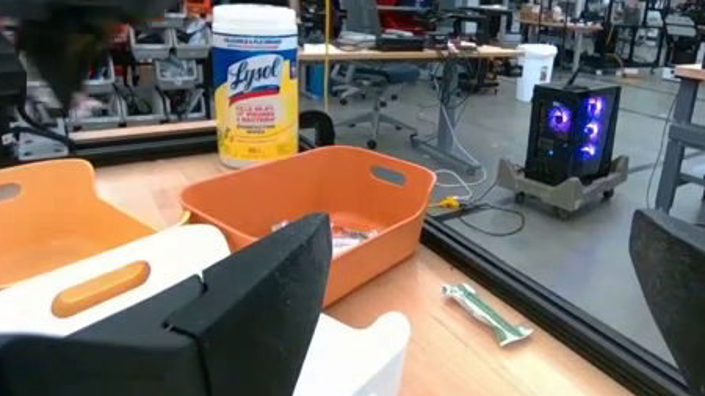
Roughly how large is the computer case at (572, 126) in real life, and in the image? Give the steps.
True span ≈ 45.7 cm
Endpoints: (566, 179), (577, 86)
Apparent span = √((577 - 566)² + (179 - 86)²) = 94 px
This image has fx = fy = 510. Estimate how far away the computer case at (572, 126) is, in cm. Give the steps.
Depth = focal length × true span / apparent span = 510 × 45.7 / 94 = 247.9 cm
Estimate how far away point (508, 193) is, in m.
2.776
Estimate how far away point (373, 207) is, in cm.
53.9
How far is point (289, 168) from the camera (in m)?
0.513
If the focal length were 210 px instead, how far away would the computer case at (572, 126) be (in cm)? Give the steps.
Depth = focal length × true span / apparent span = 210 × 45.7 / 94 = 102.1 cm
